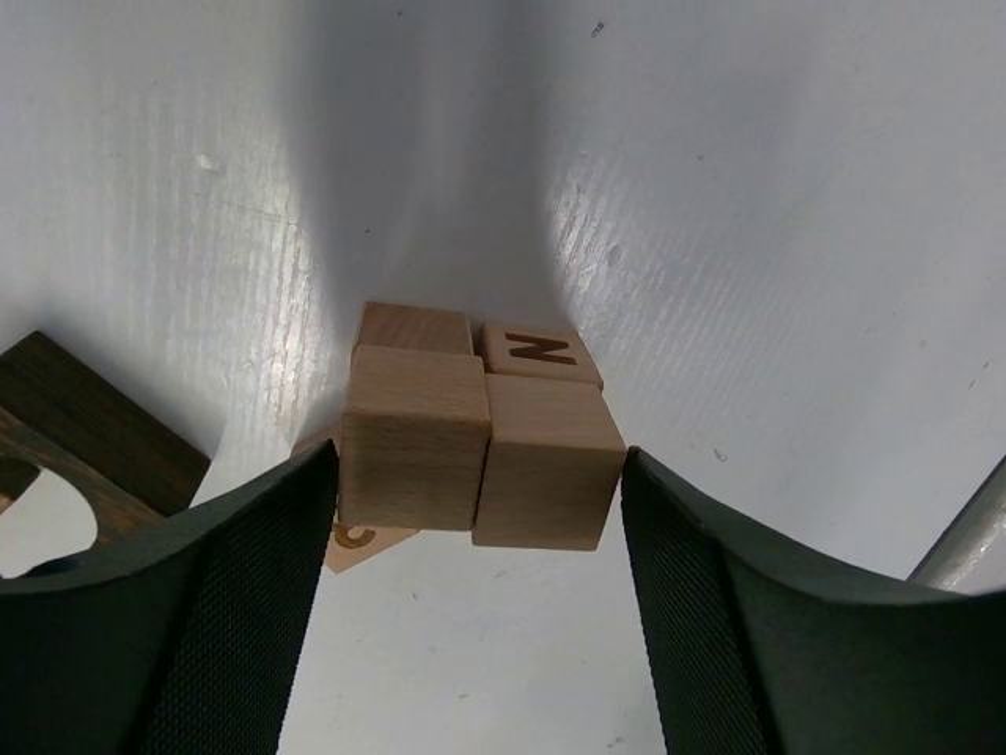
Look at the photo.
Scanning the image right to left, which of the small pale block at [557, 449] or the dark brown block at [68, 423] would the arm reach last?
the dark brown block
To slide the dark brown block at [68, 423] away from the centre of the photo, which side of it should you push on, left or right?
right
